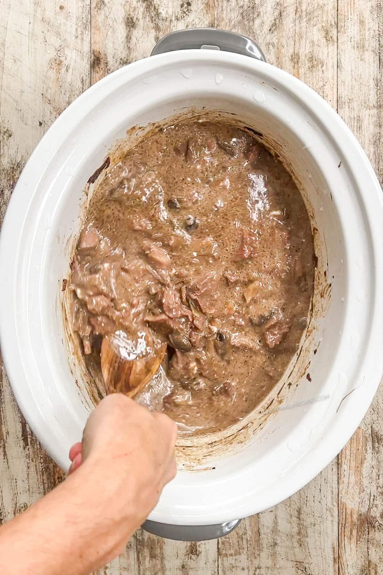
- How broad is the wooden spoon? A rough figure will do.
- 50 millimetres
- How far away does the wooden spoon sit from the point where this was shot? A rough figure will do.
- 498 millimetres
